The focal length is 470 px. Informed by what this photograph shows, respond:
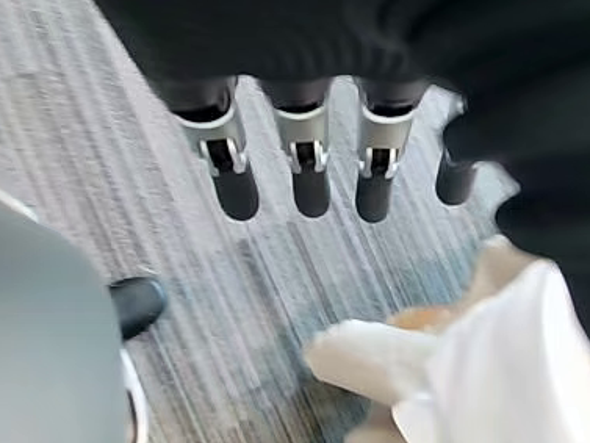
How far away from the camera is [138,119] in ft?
1.81

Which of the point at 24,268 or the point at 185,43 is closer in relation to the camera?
the point at 185,43

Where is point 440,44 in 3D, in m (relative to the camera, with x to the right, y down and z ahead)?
(0.019, -0.023, 0.062)

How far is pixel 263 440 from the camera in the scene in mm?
544

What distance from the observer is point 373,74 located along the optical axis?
0.289 feet

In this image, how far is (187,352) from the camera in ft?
1.76

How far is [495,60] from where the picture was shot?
5.7cm

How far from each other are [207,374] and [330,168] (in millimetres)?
294

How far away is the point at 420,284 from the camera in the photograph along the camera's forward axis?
24.64 inches

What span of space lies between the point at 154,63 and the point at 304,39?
3.1 cm

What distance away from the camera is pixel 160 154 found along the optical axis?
555 millimetres

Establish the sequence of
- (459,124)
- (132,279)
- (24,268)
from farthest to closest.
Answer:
(132,279), (24,268), (459,124)

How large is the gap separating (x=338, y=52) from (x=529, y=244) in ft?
0.15

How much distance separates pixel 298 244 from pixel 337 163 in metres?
0.12

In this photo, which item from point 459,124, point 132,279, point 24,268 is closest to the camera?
point 459,124

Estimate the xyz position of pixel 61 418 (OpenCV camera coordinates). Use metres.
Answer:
(-0.056, 0.047, 0.116)

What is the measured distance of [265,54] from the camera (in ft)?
0.28

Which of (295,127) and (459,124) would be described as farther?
(295,127)

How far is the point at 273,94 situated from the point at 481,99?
0.253ft

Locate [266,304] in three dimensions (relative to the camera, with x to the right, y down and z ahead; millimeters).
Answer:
(-33, 101, 570)

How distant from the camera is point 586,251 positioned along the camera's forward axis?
0.06m

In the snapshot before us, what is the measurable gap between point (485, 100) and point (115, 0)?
58 mm

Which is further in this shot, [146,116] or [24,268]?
[146,116]
